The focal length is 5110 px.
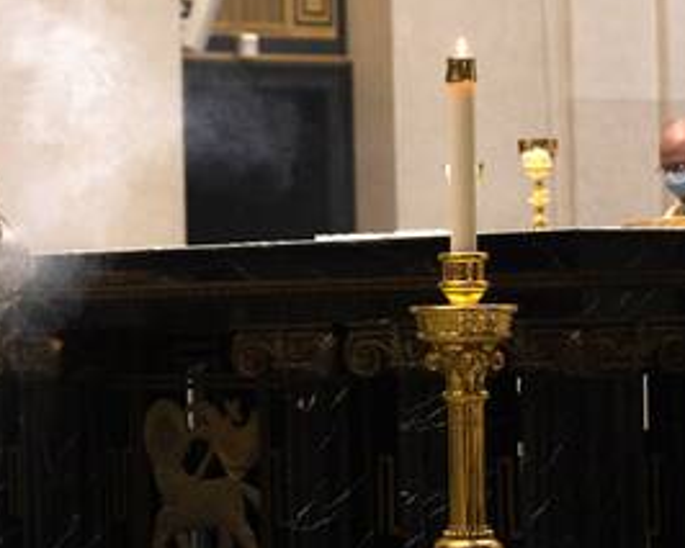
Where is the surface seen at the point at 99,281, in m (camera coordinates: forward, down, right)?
(13.41, 0.02, -0.64)

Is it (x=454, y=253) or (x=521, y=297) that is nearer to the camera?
(x=454, y=253)

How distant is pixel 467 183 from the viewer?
8802mm

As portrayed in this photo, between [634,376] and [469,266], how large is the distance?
2.71 metres

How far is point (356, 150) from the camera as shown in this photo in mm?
20989

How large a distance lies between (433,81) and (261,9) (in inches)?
30.0

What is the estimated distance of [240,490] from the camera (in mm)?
13273

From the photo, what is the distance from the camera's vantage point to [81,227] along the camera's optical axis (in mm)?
19101

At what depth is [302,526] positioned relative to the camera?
12528 mm

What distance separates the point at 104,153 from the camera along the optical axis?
18938mm

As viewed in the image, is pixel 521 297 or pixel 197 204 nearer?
pixel 521 297

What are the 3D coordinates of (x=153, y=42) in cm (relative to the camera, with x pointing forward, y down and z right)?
(1923, -87, -71)

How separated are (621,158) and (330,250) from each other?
9478mm

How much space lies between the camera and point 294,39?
20.8m

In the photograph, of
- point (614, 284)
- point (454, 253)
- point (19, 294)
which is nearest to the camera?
point (454, 253)

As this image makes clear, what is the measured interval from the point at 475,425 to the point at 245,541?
14.0ft

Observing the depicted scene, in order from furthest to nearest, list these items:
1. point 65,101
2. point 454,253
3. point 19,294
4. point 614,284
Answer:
point 65,101
point 19,294
point 614,284
point 454,253

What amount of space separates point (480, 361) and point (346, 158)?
39.3 feet

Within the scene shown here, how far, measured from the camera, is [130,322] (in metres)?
13.4

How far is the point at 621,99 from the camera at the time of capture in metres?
21.8

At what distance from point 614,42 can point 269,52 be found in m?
1.83

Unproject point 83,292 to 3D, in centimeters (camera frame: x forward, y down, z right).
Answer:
(1350, 5, -68)
